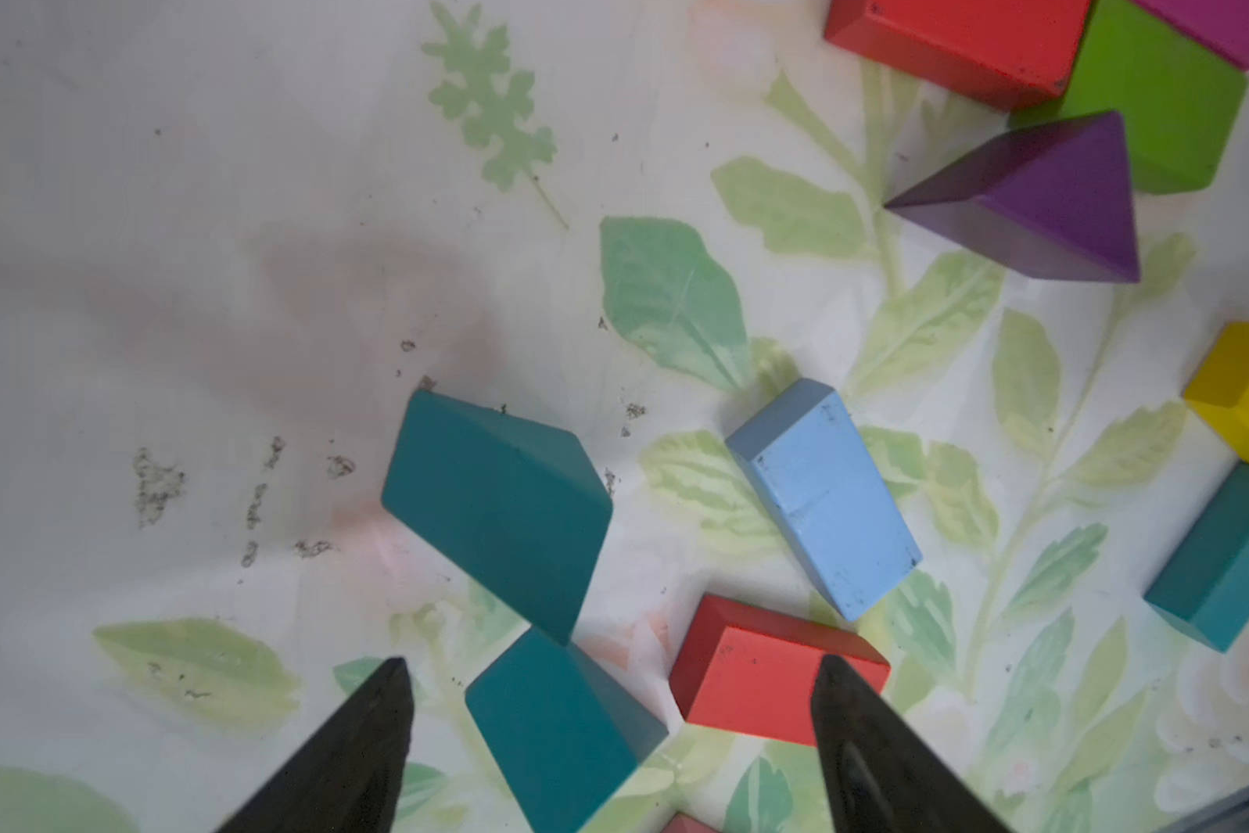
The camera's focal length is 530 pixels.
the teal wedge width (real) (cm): 4
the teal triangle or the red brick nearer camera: teal triangle
